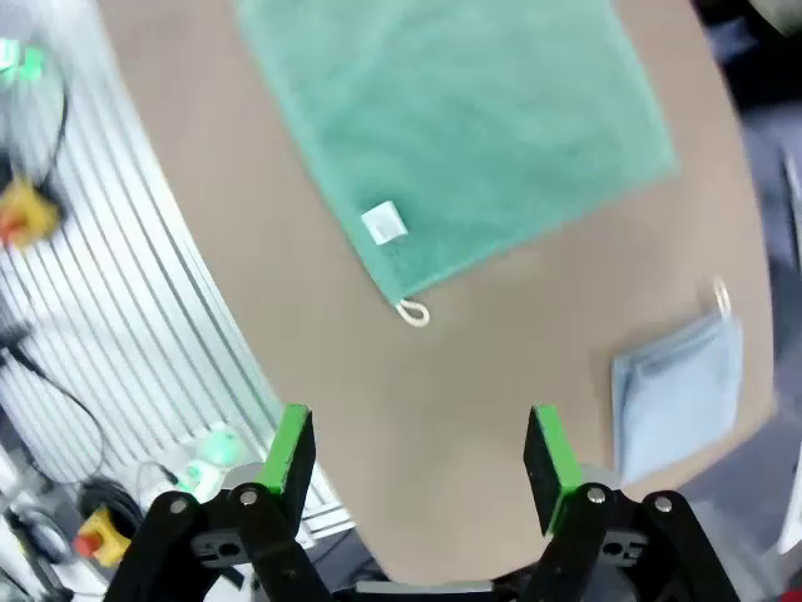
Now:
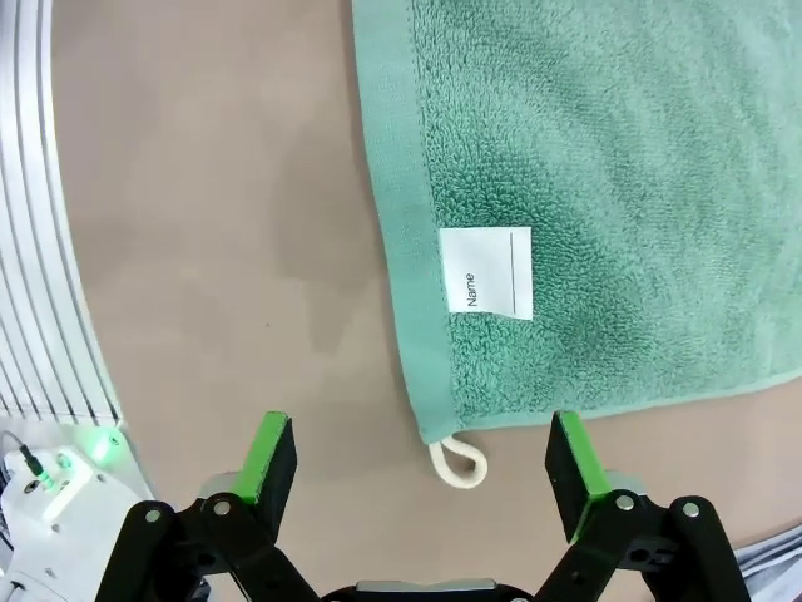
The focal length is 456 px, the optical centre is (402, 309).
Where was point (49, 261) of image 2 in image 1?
[156, 331]
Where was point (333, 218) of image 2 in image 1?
[321, 225]
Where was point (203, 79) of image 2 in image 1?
[253, 190]
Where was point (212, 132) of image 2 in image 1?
[264, 209]
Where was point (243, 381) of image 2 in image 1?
[306, 308]
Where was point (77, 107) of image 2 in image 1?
[197, 216]
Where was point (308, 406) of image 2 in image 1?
[338, 308]
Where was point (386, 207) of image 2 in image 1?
[338, 213]
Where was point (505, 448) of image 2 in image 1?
[431, 298]
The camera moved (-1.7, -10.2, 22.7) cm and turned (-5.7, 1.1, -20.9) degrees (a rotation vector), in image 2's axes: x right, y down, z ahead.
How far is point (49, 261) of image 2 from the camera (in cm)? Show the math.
Same point in image 1: (156, 331)
Lens distortion: too large to triangulate
Estimated depth ≈ 29.7 cm
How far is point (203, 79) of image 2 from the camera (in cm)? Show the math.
Same point in image 1: (253, 190)
Lens distortion: too large to triangulate
Estimated depth ≈ 13.1 cm
